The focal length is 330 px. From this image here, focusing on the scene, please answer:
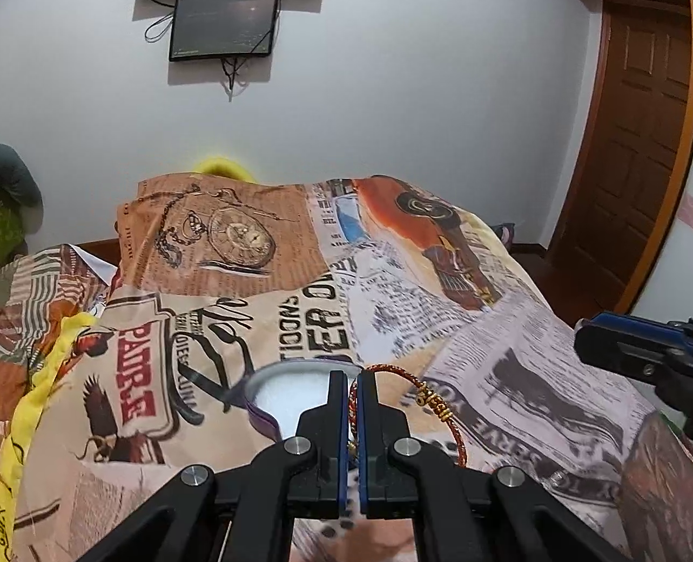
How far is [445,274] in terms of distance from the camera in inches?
20.92

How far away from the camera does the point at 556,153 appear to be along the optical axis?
1731 millimetres

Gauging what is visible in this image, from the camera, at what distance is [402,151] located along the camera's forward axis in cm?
148.7

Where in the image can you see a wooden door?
(639, 155)

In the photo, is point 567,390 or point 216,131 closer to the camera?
point 567,390

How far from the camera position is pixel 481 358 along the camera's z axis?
0.295 metres

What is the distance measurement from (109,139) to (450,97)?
1555 mm

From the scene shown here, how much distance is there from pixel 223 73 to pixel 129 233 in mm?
944

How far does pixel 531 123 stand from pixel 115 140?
212.4cm

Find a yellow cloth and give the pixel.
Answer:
(29, 409)

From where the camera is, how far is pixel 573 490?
6.46 inches

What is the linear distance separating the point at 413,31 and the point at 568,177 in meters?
1.389

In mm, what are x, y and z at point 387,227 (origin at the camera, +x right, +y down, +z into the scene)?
(89, -116, 713)

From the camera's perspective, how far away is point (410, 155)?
151.0 cm

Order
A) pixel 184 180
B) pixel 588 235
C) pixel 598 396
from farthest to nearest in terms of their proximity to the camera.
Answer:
pixel 588 235
pixel 184 180
pixel 598 396

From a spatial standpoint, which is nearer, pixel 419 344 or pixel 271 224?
pixel 419 344

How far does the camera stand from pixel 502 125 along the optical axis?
1.537 m

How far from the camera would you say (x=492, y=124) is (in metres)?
1.519

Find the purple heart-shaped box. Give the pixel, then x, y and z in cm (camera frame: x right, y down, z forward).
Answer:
(288, 387), at (-4.8, 8.8, 26.2)

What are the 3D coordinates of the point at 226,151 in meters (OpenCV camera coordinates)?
(-0.502, -0.548, 1.254)
